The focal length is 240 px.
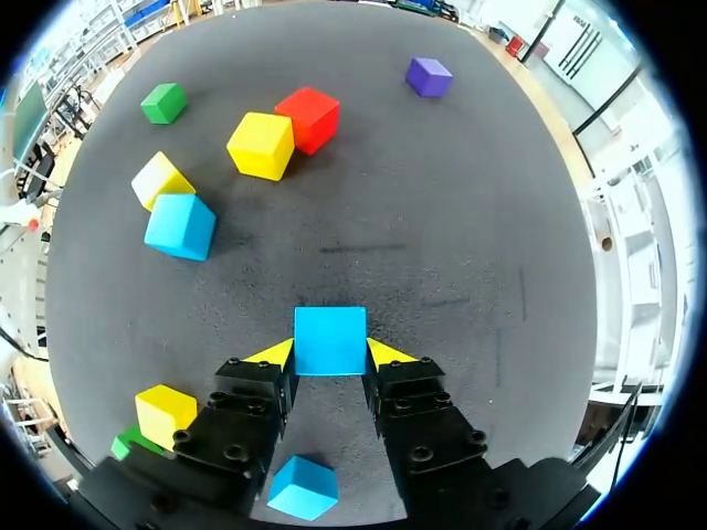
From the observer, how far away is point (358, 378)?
0.118 m

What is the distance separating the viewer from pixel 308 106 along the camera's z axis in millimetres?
121

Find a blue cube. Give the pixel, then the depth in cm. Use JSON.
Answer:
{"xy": [329, 337], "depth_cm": 9.0}

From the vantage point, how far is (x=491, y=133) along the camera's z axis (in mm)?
170

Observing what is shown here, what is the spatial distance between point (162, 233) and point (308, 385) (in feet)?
0.375

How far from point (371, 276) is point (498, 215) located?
0.115 m

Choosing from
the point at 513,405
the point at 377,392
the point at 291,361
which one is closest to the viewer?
the point at 377,392

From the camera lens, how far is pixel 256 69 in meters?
0.167

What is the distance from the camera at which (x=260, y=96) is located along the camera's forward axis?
0.157 metres

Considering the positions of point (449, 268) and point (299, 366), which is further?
point (449, 268)

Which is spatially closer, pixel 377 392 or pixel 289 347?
pixel 377 392

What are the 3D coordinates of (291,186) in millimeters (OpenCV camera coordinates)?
(-30, -44, 140)

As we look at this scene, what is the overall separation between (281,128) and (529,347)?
23.4 cm

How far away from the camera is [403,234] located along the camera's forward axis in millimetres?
138

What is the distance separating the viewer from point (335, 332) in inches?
3.58

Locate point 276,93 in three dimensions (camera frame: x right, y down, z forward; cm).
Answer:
(-5.3, -14.0, 15.9)

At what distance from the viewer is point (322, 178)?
142 millimetres

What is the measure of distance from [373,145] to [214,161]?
114 mm
